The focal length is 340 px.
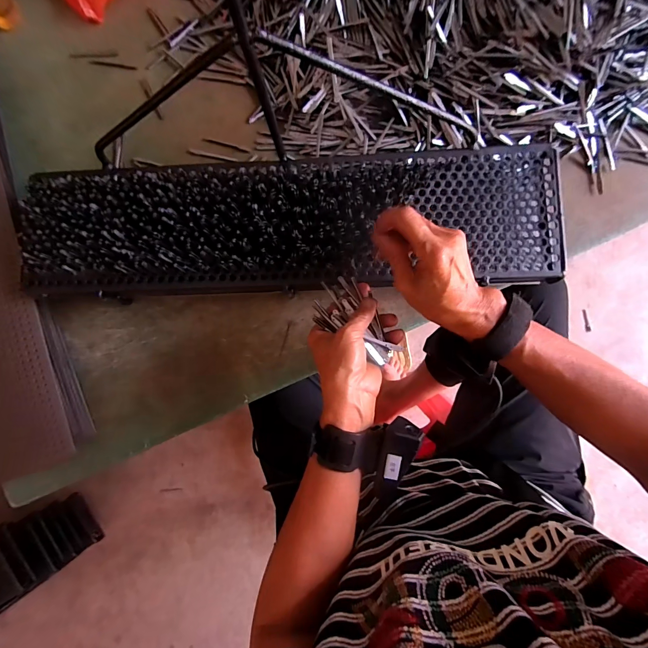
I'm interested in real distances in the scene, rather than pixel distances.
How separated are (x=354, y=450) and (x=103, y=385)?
351 millimetres

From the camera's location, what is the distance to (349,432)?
0.984 ft

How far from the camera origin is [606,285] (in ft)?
3.191

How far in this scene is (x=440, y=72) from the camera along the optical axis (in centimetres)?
40.6

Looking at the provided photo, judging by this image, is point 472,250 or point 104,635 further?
point 104,635

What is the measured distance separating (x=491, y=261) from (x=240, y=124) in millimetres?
378

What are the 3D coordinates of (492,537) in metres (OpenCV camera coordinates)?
(0.138, 0.175, 0.279)

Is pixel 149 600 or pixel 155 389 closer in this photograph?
pixel 155 389

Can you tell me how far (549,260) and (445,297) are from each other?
0.541 feet

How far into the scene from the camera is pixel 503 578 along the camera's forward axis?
241 mm

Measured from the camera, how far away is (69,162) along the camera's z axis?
0.482 meters

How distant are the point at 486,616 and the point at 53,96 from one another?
75.9 centimetres

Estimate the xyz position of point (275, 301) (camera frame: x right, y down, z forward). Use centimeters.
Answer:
(-6.3, -2.9, 44.3)

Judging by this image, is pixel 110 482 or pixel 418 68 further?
pixel 110 482

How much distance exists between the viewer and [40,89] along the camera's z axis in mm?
489

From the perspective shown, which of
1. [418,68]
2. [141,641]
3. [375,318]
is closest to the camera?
[375,318]

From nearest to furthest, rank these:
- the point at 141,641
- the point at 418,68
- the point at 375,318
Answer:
the point at 375,318, the point at 418,68, the point at 141,641

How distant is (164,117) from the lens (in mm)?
485

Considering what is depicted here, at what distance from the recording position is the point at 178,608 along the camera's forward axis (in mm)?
950

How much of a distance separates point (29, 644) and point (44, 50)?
146.2cm

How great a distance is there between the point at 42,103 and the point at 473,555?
0.757m

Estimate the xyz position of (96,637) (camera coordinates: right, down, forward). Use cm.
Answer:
(-64.5, 89.1, 96.4)

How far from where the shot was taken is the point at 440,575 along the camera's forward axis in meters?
0.242
